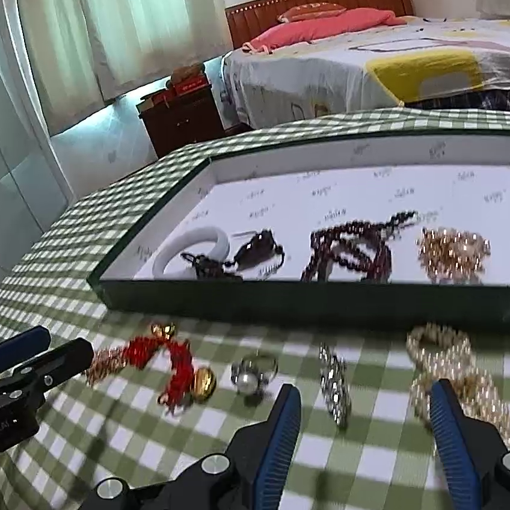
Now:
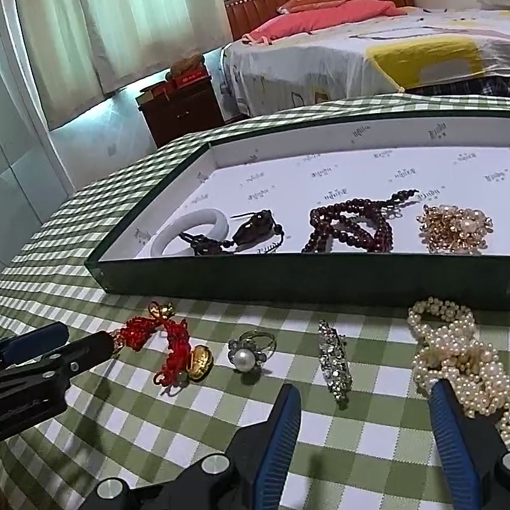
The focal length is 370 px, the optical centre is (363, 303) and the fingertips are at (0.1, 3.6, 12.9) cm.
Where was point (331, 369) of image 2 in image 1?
[331, 393]
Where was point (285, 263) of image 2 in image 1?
[286, 287]
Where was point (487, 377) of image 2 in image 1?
[482, 402]
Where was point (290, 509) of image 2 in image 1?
out of view
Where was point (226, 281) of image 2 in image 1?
[227, 303]
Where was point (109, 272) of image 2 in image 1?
[111, 289]
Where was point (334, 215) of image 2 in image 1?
[334, 237]
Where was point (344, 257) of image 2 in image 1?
[344, 283]
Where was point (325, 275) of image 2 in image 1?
[325, 299]
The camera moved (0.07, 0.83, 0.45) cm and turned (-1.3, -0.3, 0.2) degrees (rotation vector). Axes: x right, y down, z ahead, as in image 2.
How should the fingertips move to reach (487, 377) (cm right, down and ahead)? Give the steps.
Match in image 1: (482, 402)
Lens distortion: too large to triangulate
Depth by eye ≈ 13.9 cm
Right of the camera ≈ 4.9 cm
Down from the camera ≈ 3.0 cm
Offset = (right, down, depth) - fingertips = (4.9, 3.0, 13.9) - (0.1, 3.6, 12.9) = (4.8, -0.6, 1.0) cm
If I closed now, would that point be between the fingertips? maybe
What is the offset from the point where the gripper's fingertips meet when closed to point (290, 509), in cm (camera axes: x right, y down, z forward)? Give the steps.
Match in image 1: out of view, so can't triangulate
Depth by eye ≈ 12.5 cm
Right of the camera ≈ -2.8 cm
Down from the camera ≈ 8.0 cm
Offset = (right, down, depth) - fingertips = (-2.8, 8.0, 12.5) - (0.1, 3.6, 12.9) = (-2.9, 4.4, -0.4) cm
If I closed now, would that point be between the fingertips? no
